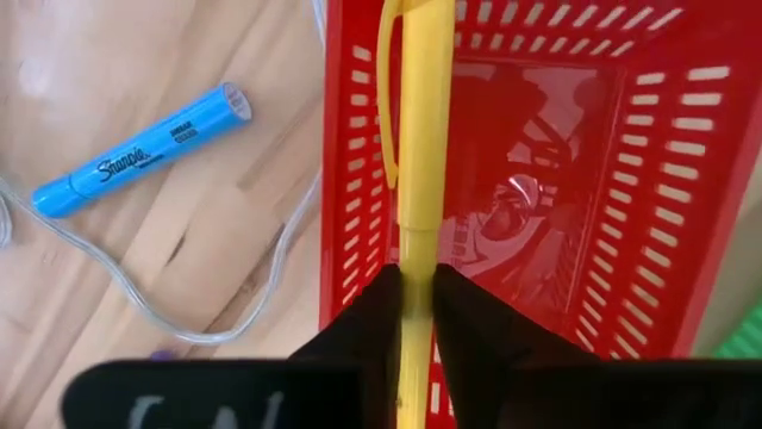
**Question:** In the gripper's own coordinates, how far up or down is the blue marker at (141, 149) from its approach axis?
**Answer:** 0.027 metres up

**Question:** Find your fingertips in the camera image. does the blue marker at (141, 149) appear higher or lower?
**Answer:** higher

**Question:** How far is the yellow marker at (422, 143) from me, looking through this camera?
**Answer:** 0.086 metres

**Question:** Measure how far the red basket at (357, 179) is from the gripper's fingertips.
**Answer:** 0.045 metres

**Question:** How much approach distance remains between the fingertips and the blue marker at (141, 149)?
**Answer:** 0.069 metres

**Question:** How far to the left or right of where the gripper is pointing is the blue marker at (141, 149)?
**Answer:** 0.116 metres to the left

